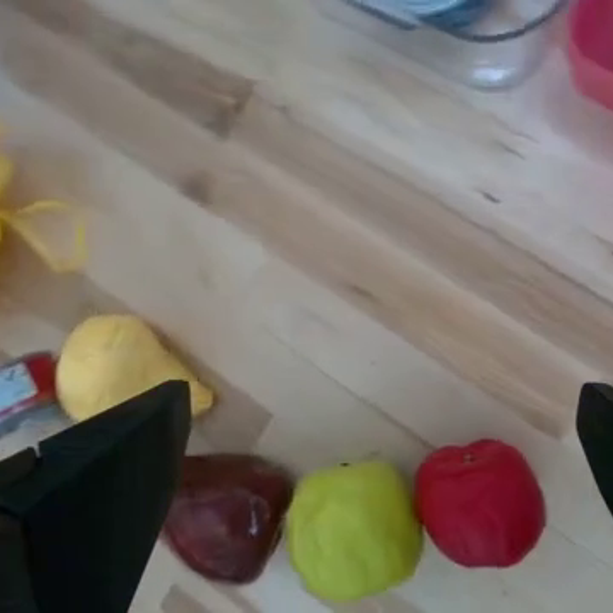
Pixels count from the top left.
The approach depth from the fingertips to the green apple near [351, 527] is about 0.123 m.
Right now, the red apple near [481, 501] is 0.180 m from the gripper tips.
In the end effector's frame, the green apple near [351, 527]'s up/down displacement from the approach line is 0.142 m down.
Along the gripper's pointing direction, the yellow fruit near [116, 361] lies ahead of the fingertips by 0.188 m.
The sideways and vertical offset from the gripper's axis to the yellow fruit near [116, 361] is 0.134 m left and 0.083 m down.
